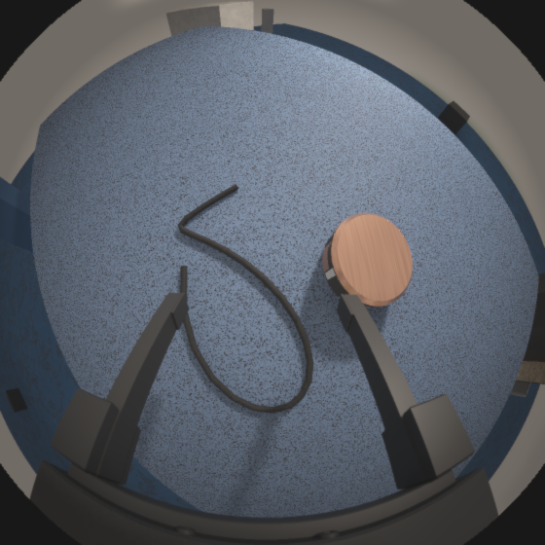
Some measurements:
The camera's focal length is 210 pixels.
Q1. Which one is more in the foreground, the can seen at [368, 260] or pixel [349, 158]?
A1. can seen at [368, 260]

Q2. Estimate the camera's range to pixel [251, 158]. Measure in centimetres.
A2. 21.5

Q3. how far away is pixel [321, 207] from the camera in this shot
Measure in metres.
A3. 0.204

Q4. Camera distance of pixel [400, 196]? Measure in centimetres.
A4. 21.5

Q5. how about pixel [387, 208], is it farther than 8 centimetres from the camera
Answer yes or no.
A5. Yes.

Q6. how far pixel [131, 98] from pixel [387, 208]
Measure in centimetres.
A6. 52.0

